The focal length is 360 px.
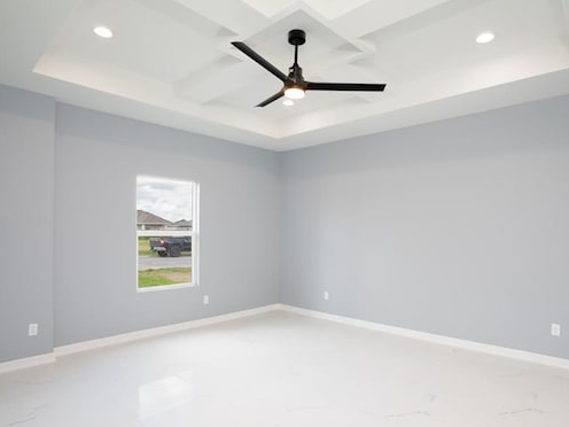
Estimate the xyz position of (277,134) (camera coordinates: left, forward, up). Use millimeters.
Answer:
(99, 5471, 1174)

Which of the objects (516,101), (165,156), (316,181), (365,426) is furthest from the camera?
(316,181)

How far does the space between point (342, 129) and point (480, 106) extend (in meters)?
1.69

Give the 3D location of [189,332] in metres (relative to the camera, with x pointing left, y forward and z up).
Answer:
(1.25, 4.85, -1.59)

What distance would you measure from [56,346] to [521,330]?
5.00 metres

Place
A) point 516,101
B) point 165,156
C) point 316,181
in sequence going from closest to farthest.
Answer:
point 516,101 < point 165,156 < point 316,181

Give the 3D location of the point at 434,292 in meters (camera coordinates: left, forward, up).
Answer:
(-1.89, 4.42, -0.99)

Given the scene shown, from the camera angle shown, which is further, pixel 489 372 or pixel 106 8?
pixel 489 372

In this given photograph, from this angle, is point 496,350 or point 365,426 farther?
point 496,350

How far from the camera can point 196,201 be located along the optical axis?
5.33 m

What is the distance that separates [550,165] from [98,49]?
4562mm

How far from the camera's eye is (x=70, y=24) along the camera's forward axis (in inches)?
119

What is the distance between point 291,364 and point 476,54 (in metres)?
3.49

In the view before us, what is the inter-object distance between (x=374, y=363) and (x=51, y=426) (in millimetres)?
2790

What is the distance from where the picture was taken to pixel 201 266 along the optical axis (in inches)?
208

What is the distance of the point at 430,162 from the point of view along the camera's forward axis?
4.54 meters

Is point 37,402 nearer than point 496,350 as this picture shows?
Yes

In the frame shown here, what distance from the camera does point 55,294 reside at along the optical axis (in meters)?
3.97

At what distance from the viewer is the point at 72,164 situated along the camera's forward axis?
4157 mm

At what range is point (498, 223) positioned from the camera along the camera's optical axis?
13.0 ft

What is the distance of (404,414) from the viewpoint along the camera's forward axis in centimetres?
260

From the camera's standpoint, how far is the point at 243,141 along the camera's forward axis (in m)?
5.70

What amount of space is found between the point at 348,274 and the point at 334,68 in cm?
302
